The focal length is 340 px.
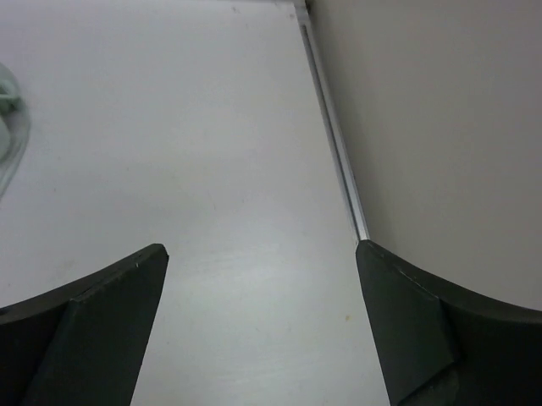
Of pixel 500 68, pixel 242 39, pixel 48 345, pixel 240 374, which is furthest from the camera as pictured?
pixel 242 39

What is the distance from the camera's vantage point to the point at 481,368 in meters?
0.061

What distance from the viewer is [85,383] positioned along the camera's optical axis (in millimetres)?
86

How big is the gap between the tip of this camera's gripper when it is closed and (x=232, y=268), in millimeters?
258

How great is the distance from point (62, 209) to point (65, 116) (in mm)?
129

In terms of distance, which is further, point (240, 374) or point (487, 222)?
point (240, 374)

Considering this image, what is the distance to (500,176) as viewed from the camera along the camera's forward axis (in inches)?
11.75

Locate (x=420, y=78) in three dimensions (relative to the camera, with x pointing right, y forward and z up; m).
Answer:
(0.170, 0.381, 0.146)

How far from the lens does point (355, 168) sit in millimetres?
507

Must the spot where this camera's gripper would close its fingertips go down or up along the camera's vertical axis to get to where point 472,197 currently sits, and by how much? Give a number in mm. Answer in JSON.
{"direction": "up", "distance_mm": 27}

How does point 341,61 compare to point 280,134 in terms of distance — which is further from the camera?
point 341,61

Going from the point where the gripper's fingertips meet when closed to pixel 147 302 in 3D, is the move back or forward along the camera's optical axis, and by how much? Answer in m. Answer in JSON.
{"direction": "back", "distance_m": 0.022}

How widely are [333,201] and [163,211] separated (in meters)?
0.218

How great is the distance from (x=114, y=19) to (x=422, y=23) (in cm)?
43.0

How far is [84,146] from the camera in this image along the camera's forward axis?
0.419 m

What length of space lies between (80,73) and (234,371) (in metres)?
0.436

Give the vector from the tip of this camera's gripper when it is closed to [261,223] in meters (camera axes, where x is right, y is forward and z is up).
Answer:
(-0.009, 0.273, -0.004)

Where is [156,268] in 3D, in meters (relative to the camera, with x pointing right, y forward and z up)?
(-0.047, 0.136, -0.026)

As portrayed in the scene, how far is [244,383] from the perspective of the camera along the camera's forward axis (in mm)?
357

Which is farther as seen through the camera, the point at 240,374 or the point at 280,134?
the point at 280,134

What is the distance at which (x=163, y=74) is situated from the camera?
475mm

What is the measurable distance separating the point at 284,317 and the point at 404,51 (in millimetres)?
349

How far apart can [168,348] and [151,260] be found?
270mm

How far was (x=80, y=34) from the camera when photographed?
1.567 feet

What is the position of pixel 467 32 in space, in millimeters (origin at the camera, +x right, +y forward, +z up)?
(185, 314, 164)

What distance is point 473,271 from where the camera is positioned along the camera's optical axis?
13.37 inches

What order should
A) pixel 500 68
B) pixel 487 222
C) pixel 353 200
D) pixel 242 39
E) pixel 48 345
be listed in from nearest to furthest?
pixel 48 345
pixel 500 68
pixel 487 222
pixel 353 200
pixel 242 39
